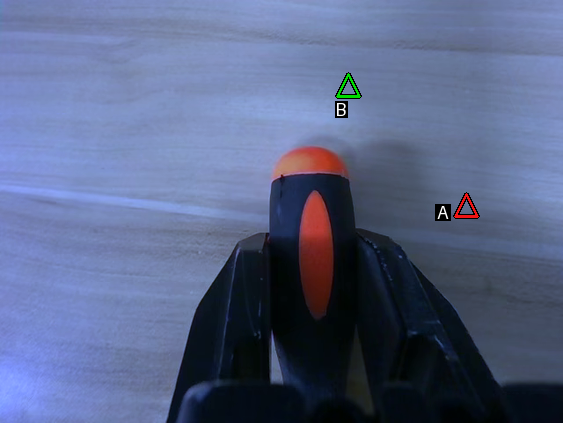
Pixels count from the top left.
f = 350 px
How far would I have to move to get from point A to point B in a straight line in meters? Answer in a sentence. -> A string stretched from point A to point B would measure 0.060 m.
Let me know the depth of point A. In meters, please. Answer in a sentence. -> Seen from the camera, point A lies at a depth of 0.114 m.
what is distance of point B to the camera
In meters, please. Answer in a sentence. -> The estimated depth of point B from the camera is 0.130 m.
